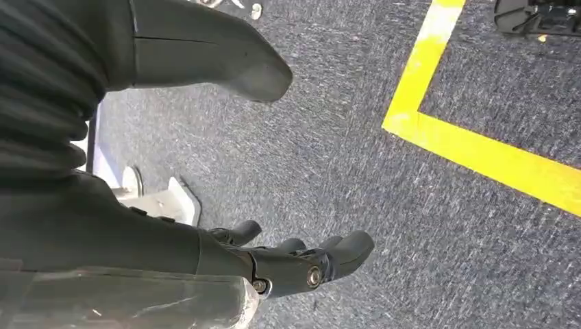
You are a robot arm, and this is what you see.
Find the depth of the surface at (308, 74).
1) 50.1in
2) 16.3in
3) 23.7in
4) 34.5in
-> 4
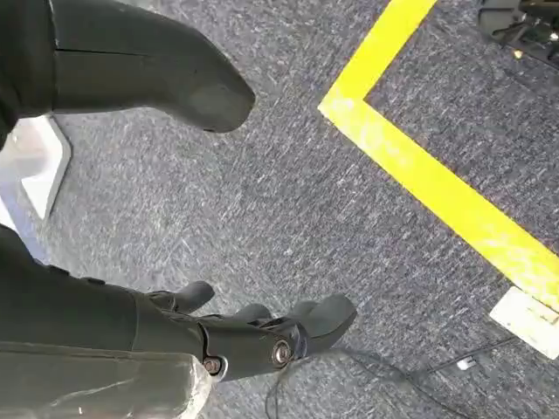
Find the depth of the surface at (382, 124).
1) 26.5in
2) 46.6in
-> 1
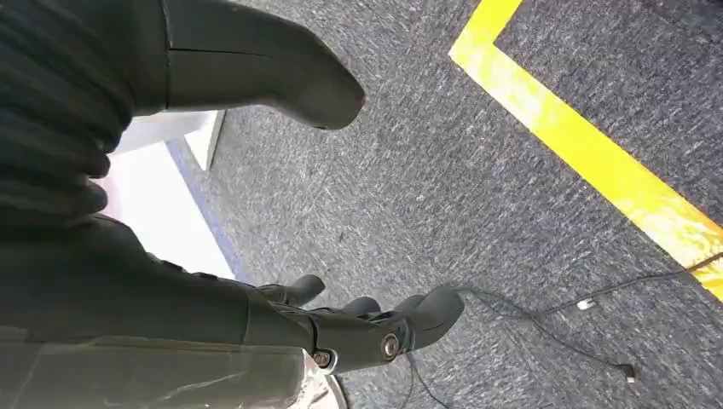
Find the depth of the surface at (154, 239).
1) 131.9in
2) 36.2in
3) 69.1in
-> 3
